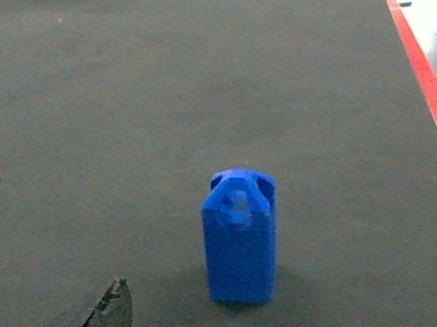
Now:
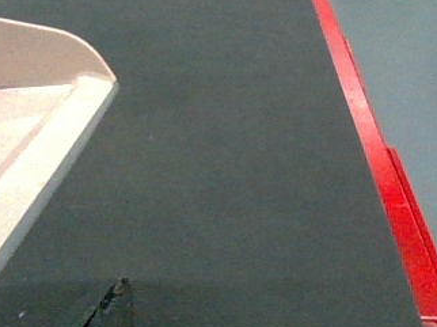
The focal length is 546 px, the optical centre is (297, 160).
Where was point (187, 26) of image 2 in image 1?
[287, 77]
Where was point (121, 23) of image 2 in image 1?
[228, 79]
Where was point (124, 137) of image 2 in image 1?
[224, 163]
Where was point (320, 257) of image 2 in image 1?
[405, 256]
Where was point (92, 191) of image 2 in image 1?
[194, 203]
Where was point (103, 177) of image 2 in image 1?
[204, 192]
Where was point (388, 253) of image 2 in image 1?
out of view
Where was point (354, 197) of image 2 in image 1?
out of view
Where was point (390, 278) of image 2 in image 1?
out of view
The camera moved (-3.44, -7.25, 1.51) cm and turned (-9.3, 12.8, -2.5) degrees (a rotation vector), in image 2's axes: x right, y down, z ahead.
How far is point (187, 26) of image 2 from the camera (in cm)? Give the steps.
Match in image 1: (287, 77)
Lens distortion: small
With the camera's turn undone = (287, 77) rotated by (9.3, -12.8, 2.5) degrees = (165, -24)
Shift in y = -24 - 26 = -50 px
Pixels from centre = -24 - 160 = -184 px
Depth = (focal length * move down - pixels from centre * move ahead) / shift = (546 * (-7.25) - (-184) * 1.51) / (-50) = (-3958.5 - (-277.84)) / (-50) = -3680.66 / (-50) = 73.6 cm
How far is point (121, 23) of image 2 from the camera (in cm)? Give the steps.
Match in image 1: (228, 79)
Lens distortion: small
With the camera's turn undone = (228, 79) rotated by (9.3, -12.8, 2.5) degrees = (99, -29)
Shift in y = -29 - 23 = -52 px
Pixels from centre = -29 - 160 = -189 px
Depth = (focal length * move down - pixels from centre * move ahead) / shift = (546 * (-7.25) - (-189) * 1.51) / (-52) = (-3958.5 - (-285.39)) / (-52) = -3673.11 / (-52) = 70.6 cm
